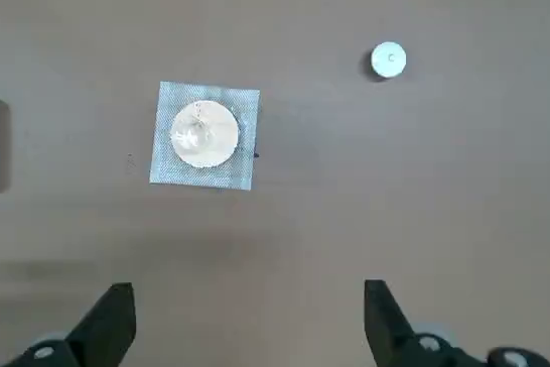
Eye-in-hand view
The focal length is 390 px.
Prompt: Planning a pinch grasp on the small stand: how wide is it? Give it in cm.
Response: 8.3 cm.

